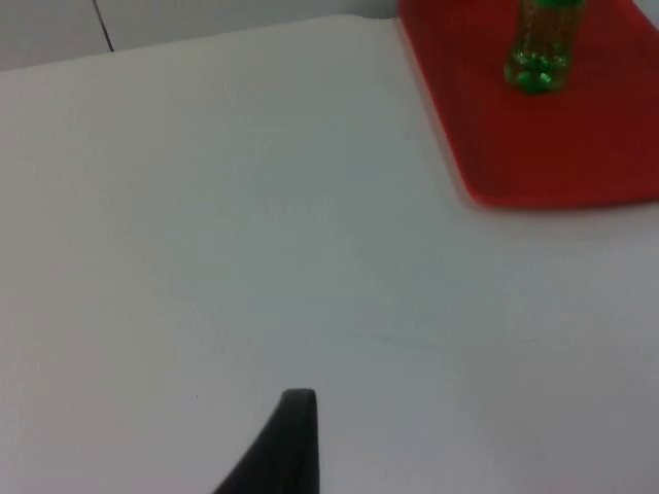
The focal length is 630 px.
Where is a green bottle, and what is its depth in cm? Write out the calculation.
Location: (539, 62)
Edge pixels: (515, 37), (571, 50)
Span in pixels = √((571 − 515)² + (50 − 37)²) = 57 px
Actual span ≈ 5.3 cm
Distance = focal length × actual span / span in pixels = 630 × 5.3 / 57 = 58.6 cm
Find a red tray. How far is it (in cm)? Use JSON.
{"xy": [578, 146], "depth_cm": 57.1}
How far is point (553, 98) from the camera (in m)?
0.617
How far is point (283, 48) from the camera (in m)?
0.693
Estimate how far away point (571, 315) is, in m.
0.460
